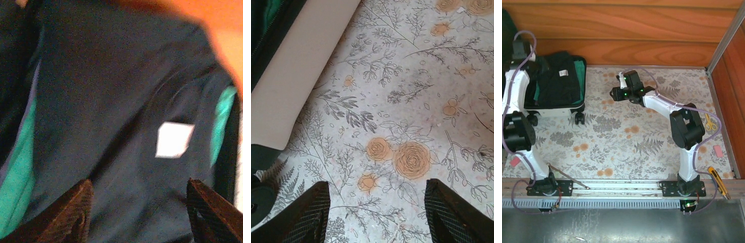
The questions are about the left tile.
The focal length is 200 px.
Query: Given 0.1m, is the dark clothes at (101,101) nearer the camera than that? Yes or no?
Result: no
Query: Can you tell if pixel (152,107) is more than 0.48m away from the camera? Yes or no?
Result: no
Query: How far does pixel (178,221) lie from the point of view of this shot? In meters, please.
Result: 0.217m
